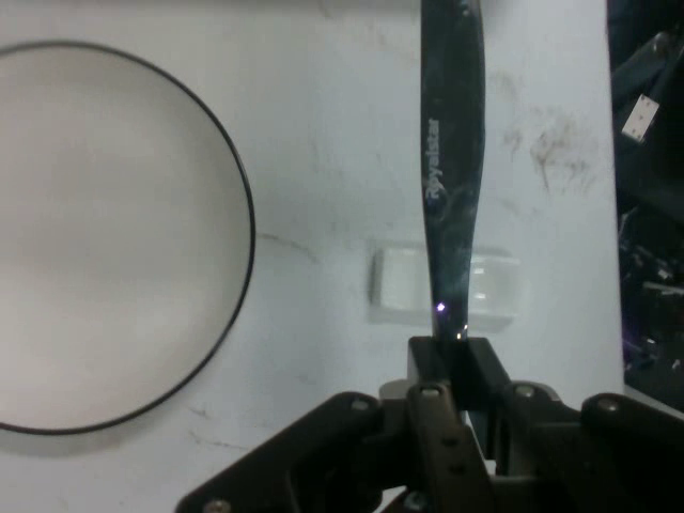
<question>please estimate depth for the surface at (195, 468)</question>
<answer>about 32.6 cm</answer>
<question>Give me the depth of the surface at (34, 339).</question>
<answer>about 32.4 cm</answer>
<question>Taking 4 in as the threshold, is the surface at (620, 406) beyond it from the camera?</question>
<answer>yes</answer>
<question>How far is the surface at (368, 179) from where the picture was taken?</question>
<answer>about 34.0 cm</answer>
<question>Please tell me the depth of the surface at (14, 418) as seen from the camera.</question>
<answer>about 31.6 cm</answer>
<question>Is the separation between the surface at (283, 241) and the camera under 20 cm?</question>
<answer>no</answer>
